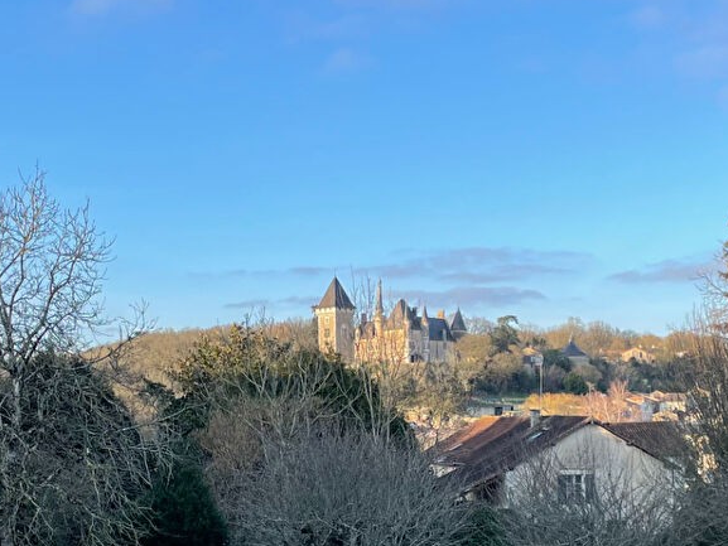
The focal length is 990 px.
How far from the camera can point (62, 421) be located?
21442mm

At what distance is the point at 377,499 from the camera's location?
2051cm

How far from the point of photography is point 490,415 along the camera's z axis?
49743 millimetres

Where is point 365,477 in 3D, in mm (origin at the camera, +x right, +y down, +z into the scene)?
(17, 4435, 20884)

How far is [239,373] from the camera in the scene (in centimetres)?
3349

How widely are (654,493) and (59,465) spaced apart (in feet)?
40.8

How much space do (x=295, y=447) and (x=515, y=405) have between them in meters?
38.5

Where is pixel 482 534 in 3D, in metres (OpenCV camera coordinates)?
(2.60, 5.77, 21.25)

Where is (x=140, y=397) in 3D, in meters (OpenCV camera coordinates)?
(-5.44, 3.08, 23.61)

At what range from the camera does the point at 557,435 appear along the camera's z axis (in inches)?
1246

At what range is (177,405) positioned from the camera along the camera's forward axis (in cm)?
3069

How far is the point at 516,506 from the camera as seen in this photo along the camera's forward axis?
2059 centimetres

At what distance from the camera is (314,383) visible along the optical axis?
32.5 meters

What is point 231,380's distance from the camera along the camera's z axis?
33.3 meters
